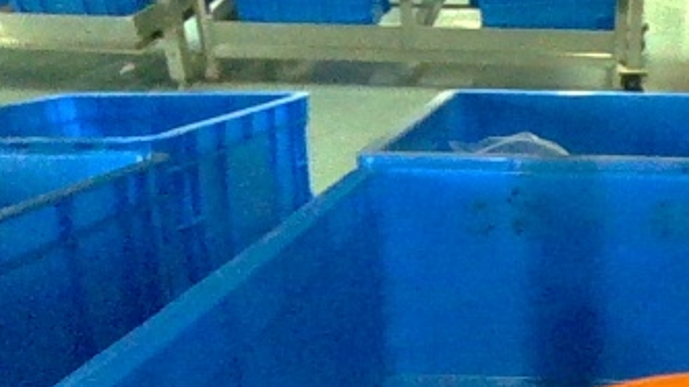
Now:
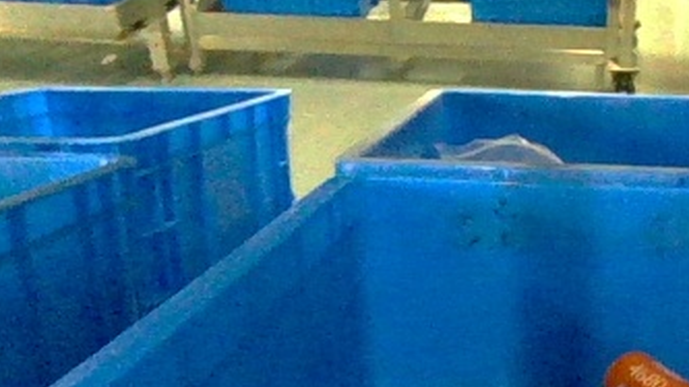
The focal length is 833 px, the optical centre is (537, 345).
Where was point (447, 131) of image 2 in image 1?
[460, 130]
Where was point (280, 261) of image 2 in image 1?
[311, 242]
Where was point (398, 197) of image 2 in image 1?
[417, 187]
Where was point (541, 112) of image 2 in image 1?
[550, 111]
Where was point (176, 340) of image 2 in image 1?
[225, 305]
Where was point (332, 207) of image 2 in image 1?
[355, 197]
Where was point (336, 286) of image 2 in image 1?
[360, 270]
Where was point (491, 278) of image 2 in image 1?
[505, 263]
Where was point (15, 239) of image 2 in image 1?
[63, 227]
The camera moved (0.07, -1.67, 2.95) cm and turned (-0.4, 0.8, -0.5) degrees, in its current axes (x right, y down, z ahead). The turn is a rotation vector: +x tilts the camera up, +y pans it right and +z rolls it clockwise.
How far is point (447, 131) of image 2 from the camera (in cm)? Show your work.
In image 1: (460, 130)
Lens distortion: small
With the camera's turn undone = (460, 130) rotated by (0.4, -0.8, 0.5) degrees = (450, 123)
Shift in y = 123 − 131 = -8 px, too small to triangulate
Depth by eye ≈ 95.0 cm
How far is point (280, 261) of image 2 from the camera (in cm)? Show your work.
In image 1: (311, 242)
Lens distortion: small
With the camera's turn undone = (311, 242) rotated by (0.4, -0.8, 0.5) degrees = (299, 234)
Shift in y = 234 − 261 = -27 px
Pixels from centre = 234 − 345 = -111 px
Depth = (focal length × move down − pixels from centre × move ahead) / shift = (833 × (-1.67) − (-111) × 2.95) / (-27) = (-1391.11 − (-327.45)) / (-27) = -1063.66 / (-27) = 39.4 cm
